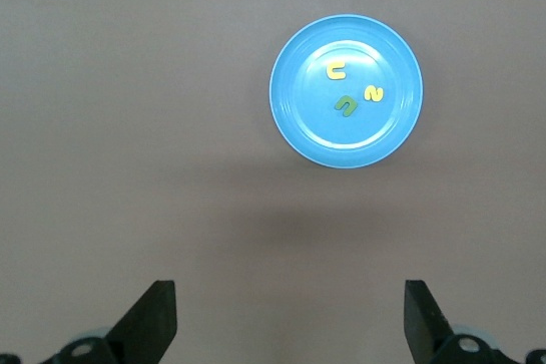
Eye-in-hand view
Q1. How far must the arm move sideways so the gripper is aligned with the blue plate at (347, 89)? Use centimeters. Round it.
A1. Right 5 cm.

Q2. How much should the hand move up or down, in its own frame, to line up with the blue plate? Use centimeters. Round it.
A2. Up 10 cm.

Q3. Could you estimate how far the blue plate is from the camera? Use centimeters. Round it.
A3. 52 cm.

